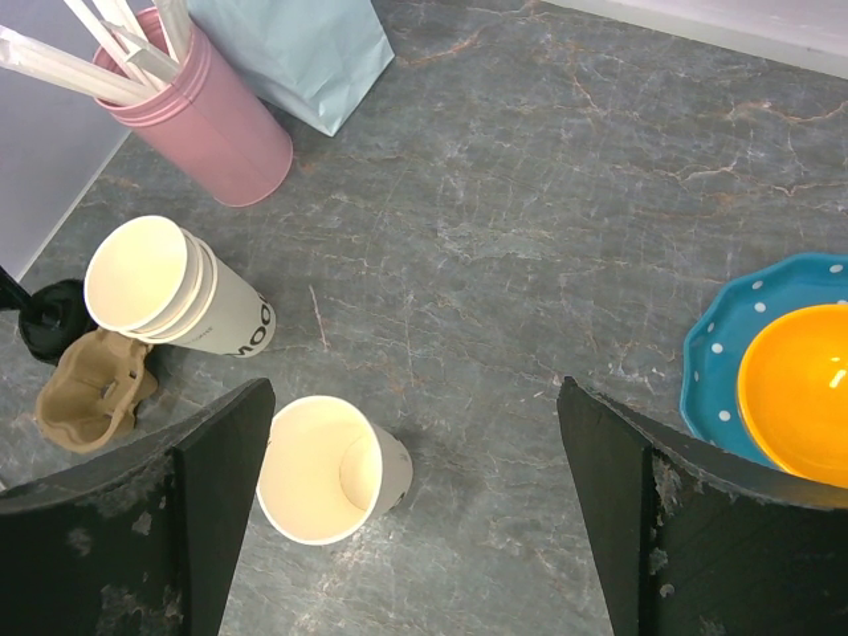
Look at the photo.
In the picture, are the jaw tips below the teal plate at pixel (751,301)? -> Yes.
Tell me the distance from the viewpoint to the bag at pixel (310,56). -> I'd estimate 46.4cm.
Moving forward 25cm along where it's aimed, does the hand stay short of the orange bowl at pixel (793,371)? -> No.
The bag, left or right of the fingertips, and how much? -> 9.5cm to the left or so.
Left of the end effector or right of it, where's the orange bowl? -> I'm going with right.
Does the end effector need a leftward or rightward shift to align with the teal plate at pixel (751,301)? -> Right.
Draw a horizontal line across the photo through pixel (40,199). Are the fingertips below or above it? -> In the photo, the fingertips are below pixel (40,199).
